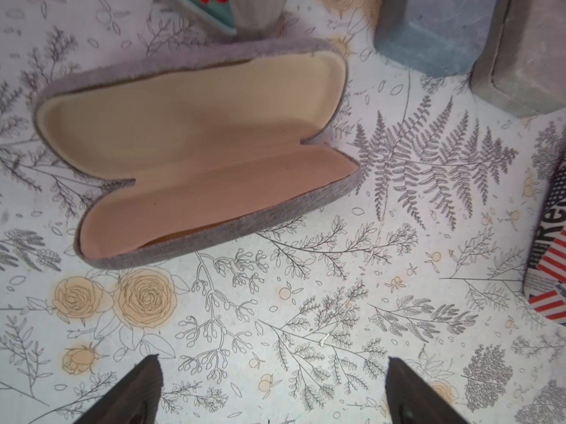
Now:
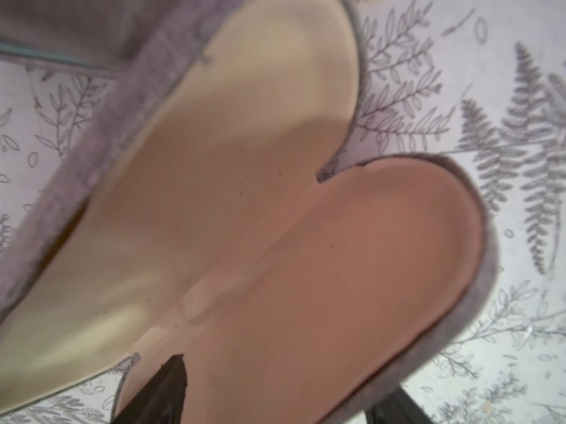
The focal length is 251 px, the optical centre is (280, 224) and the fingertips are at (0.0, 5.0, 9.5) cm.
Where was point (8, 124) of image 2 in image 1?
[122, 18]
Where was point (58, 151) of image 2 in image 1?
[147, 49]
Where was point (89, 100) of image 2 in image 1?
[183, 34]
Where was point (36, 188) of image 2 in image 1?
[118, 59]
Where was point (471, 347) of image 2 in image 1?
[345, 256]
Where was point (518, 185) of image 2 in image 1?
[373, 170]
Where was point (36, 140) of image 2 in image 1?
[135, 36]
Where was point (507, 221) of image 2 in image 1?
[367, 187]
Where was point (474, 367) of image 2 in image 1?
[345, 271]
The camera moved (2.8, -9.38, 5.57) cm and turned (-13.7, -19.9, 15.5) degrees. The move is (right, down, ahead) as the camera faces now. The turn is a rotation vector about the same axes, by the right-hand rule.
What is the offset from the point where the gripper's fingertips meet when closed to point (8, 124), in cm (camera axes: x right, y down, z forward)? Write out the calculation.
Match in image 1: (122, 18)
Lens distortion: small
Without the rotation = (122, 18) rotated by (13.7, 19.9, -15.5) degrees = (150, -5)
Shift in x = 150 - 8 = 142 px
Pixels from centre = 150 - 280 = -130 px
Depth = (focal length · move right - pixels from centre · move ahead) / shift = (251 · 2.8 - (-130) · 5.57) / 142 = (702.8 - (-724.1)) / 142 = 1426.9 / 142 = 10.0 cm
Right of the camera ≈ -10.9 cm
Down from the camera ≈ -3.8 cm
Offset = (right, down, depth) - fingertips = (-10.9, -3.8, 10.0) - (0.0, 5.0, 9.5) = (-10.9, -8.8, 0.5) cm
Is that point where the fingertips would close? no
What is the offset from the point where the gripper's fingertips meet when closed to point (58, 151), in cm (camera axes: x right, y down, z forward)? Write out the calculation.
Match in image 1: (147, 49)
Lens distortion: small, but non-square pixels can throw off triangulation
Estimated depth ≈ 9.8 cm
Right of the camera ≈ -8.7 cm
Down from the camera ≈ -2.7 cm
Offset = (right, down, depth) - fingertips = (-8.7, -2.7, 9.8) - (0.0, 5.0, 9.5) = (-8.7, -7.7, 0.3) cm
Is that point where the fingertips would close? no
